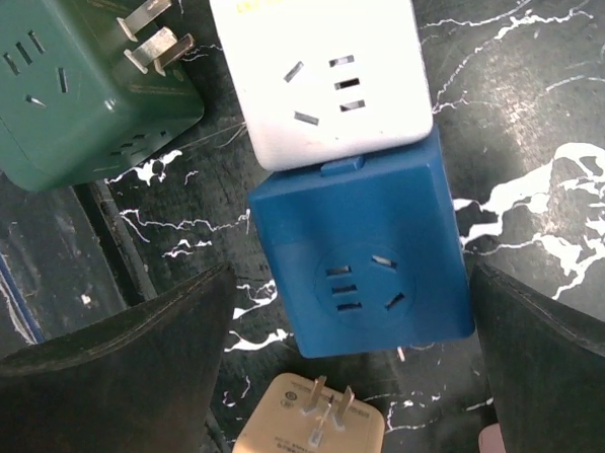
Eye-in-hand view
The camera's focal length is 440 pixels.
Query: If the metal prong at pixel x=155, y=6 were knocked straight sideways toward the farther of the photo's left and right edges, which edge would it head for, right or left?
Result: right
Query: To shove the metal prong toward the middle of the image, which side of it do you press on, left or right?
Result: left
